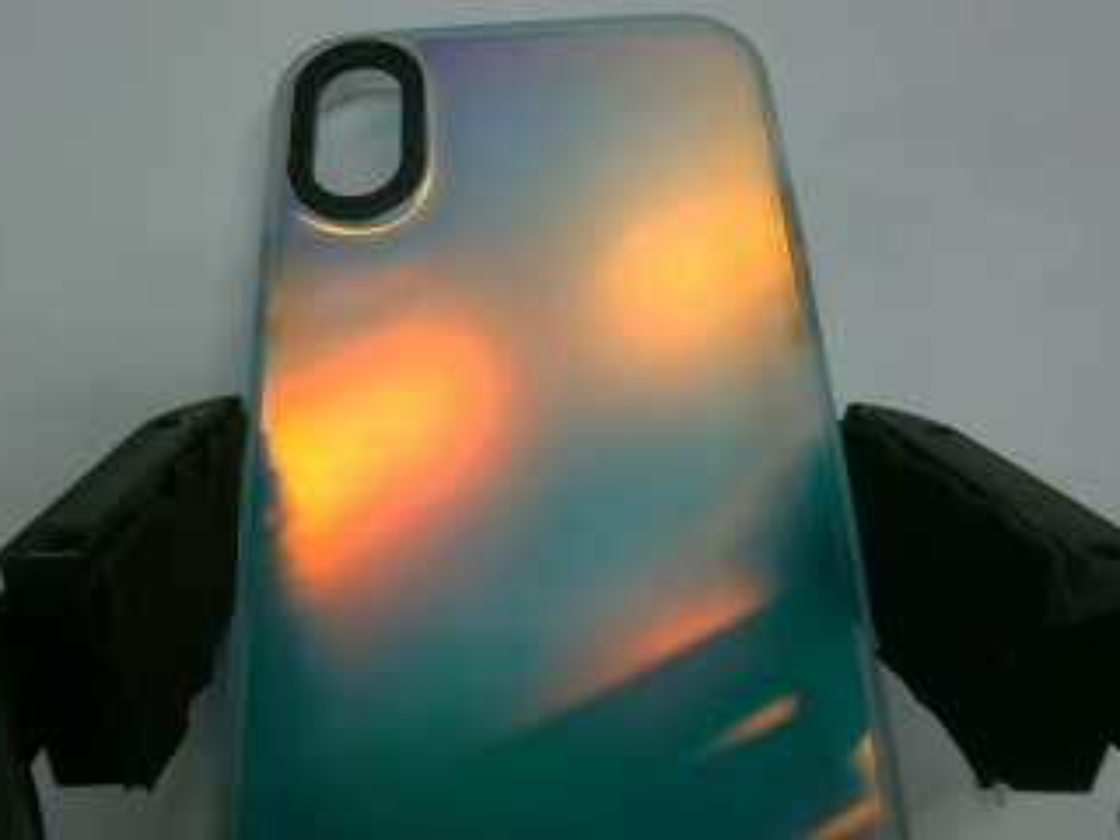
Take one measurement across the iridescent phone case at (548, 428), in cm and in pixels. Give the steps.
True size ≈ 6.5 cm
Endpoints: (253, 428), (834, 428)
Size in pixels = 834 - 253 = 581 px
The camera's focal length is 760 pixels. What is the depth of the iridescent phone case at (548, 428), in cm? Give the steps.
Distance = focal length * true size / size in pixels = 760 * 6.5 / 581 = 8.5 cm
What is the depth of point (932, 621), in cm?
7.4
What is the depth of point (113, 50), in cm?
12.8
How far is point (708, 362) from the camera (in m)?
0.086
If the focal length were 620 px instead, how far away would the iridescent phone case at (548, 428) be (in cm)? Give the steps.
Distance = focal length * true size / size in pixels = 620 * 6.5 / 581 = 6.9 cm
